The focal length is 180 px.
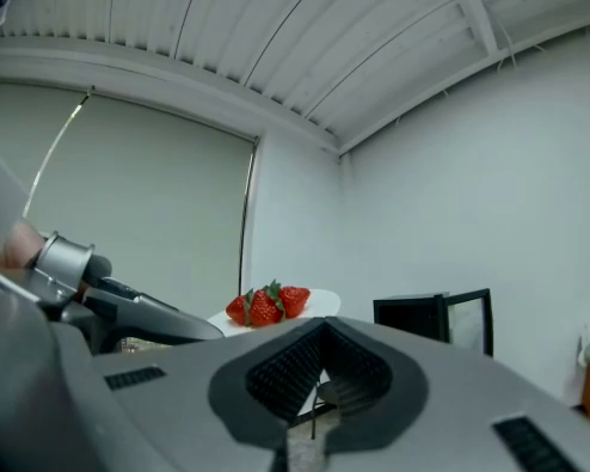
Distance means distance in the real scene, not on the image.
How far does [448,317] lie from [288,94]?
83.31 inches

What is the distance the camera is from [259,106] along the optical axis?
1438 millimetres

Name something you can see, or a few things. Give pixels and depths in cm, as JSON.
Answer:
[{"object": "strawberries", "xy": [266, 306], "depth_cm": 18.4}]

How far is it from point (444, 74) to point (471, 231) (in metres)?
1.399

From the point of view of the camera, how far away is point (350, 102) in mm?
1513

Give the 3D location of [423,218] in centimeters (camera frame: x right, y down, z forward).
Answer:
(101.5, -13.5, 120.5)

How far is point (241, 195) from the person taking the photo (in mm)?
1524

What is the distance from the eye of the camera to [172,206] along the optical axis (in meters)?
1.224

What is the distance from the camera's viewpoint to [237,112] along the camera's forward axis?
143.3 centimetres

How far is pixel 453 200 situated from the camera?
1.017 m

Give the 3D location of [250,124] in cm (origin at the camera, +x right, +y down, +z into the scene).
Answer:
(-45.9, -104.6, 155.6)

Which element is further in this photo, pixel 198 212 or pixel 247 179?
pixel 247 179

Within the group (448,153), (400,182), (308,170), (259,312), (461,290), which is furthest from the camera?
(308,170)

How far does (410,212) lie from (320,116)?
1397mm

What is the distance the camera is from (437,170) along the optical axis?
1.133 metres

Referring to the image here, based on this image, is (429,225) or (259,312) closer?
(259,312)

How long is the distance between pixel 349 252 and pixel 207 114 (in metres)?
1.896

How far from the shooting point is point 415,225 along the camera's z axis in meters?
1.256
